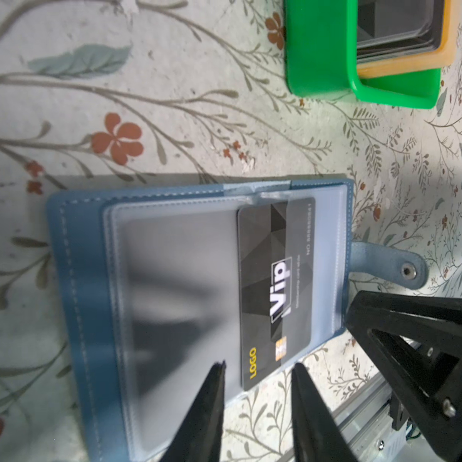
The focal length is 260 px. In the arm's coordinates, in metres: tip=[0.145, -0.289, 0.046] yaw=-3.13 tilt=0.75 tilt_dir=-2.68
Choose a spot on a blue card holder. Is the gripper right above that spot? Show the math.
Blue card holder: pixel (144, 350)
Going straight down, the gripper lands at: (217, 349)
Error right in the picture: about -0.029 m
Error up in the picture: about 0.011 m
Picture right, in the arm's axes = (cos(yaw), sin(yaw)) = (cos(-3.13), sin(-3.13)) = (-1.000, -0.012)
Picture up, in the arm's axes = (-sin(yaw), cos(yaw)) = (0.012, -1.000)
Move = error right * picture right + error up * picture up = -0.029 * (-1.000, -0.012) + 0.011 * (0.012, -1.000) = (0.029, -0.011) m
Target = tip + move = (0.145, -0.289) + (0.029, -0.011) = (0.174, -0.300) m
Length of the move = sqrt(0.029^2 + (-0.011)^2) = 0.031 m
Lined up (within 0.02 m)? 0.031 >= 0.02, so no
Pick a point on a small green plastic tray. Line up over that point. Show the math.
Small green plastic tray: pixel (319, 21)
Going straight down, the gripper lands at: (217, 349)
Error right in the picture: about 0.039 m
Error up in the picture: about 0.127 m
Picture right, in the arm's axes = (cos(yaw), sin(yaw)) = (cos(-3.13), sin(-3.13)) = (-1.000, -0.012)
Picture up, in the arm's axes = (-sin(yaw), cos(yaw)) = (0.012, -1.000)
Move = error right * picture right + error up * picture up = 0.039 * (-1.000, -0.012) + 0.127 * (0.012, -1.000) = (-0.037, -0.127) m
Target = tip + move = (0.145, -0.289) + (-0.037, -0.127) = (0.108, -0.416) m
Length of the move = sqrt((-0.037)^2 + (-0.127)^2) = 0.132 m
Lined up already (within 0.02 m)? 0.132 >= 0.02, so no
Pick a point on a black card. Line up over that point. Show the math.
Black card: pixel (275, 226)
Going straight down, the gripper lands at: (217, 349)
Error right in the picture: about 0.033 m
Error up in the picture: about 0.048 m
Picture right, in the arm's axes = (cos(yaw), sin(yaw)) = (cos(-3.13), sin(-3.13)) = (-1.000, -0.012)
Picture up, in the arm's axes = (-sin(yaw), cos(yaw)) = (0.012, -1.000)
Move = error right * picture right + error up * picture up = 0.033 * (-1.000, -0.012) + 0.048 * (0.012, -1.000) = (-0.032, -0.048) m
Target = tip + move = (0.145, -0.289) + (-0.032, -0.048) = (0.113, -0.337) m
Length of the move = sqrt((-0.032)^2 + (-0.048)^2) = 0.058 m
Lined up already (within 0.02 m)? 0.058 >= 0.02, so no
